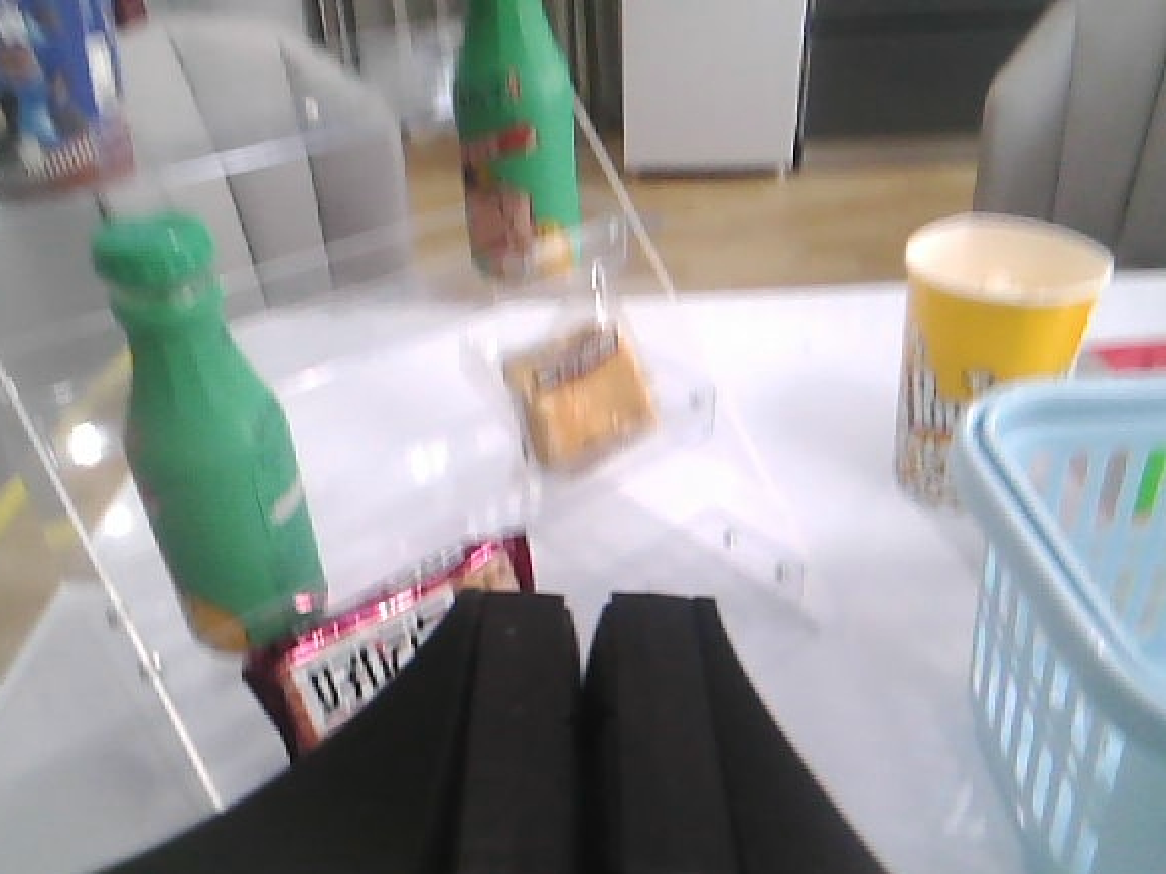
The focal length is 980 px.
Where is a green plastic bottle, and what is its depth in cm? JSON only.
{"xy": [216, 433], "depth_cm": 40.1}
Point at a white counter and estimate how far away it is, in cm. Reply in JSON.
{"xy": [828, 665], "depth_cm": 57.8}
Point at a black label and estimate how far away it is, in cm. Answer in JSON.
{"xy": [379, 639], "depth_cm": 44.5}
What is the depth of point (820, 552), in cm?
66.2
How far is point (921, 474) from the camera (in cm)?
68.7
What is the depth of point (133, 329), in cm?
37.9
